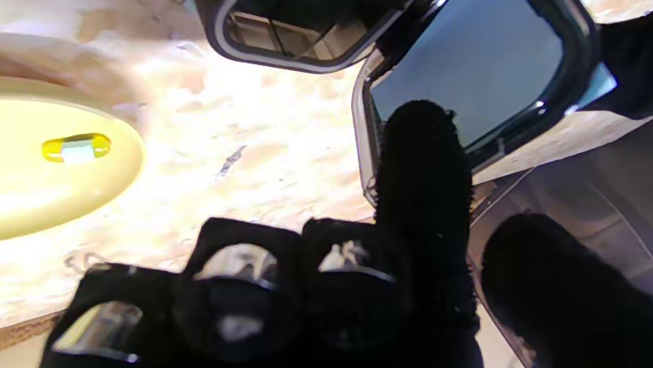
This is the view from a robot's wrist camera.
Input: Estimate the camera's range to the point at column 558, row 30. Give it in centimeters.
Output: 11.5 centimeters.
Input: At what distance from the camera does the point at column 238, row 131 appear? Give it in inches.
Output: 8.9 inches.
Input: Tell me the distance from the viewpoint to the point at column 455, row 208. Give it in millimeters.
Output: 91 millimeters.
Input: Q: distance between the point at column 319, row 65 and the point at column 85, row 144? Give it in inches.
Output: 3.5 inches.
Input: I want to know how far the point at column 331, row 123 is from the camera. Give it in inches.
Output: 10.3 inches.
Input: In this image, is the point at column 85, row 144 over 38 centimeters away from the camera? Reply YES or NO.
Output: NO.
